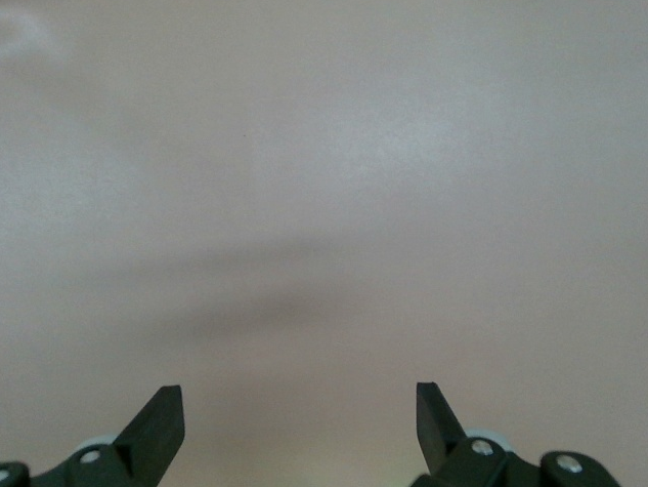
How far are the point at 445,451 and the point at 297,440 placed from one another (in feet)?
2.133

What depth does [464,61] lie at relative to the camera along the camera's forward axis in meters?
0.598

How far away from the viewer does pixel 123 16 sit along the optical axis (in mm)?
609

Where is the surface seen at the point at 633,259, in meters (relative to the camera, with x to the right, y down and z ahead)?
(0.500, 0.026, 0.629)

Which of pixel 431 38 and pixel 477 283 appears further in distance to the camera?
pixel 477 283

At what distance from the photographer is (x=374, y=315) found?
0.659 metres

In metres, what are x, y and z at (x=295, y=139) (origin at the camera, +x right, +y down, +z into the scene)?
(-0.045, -0.163, 0.625)

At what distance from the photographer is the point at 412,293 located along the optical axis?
65.2cm

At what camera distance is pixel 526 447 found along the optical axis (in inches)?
26.81

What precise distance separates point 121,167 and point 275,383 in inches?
17.38

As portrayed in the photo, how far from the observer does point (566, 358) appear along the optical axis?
656 millimetres

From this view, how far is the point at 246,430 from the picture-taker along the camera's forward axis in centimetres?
69.6

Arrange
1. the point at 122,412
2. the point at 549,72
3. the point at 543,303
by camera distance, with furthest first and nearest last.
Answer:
the point at 122,412 > the point at 543,303 > the point at 549,72

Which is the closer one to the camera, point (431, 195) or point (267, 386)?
point (431, 195)

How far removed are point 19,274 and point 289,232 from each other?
1.523 ft

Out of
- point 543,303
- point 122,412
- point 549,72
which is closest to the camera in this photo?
point 549,72

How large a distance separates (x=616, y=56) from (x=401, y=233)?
414mm

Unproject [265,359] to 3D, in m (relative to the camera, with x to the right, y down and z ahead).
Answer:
(-0.100, 0.198, 0.677)

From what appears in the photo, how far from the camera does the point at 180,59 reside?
61.4cm

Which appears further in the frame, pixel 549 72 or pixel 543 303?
pixel 543 303

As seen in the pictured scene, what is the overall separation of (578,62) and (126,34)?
2.278ft

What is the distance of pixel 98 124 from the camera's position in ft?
2.075

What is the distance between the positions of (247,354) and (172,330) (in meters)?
0.134
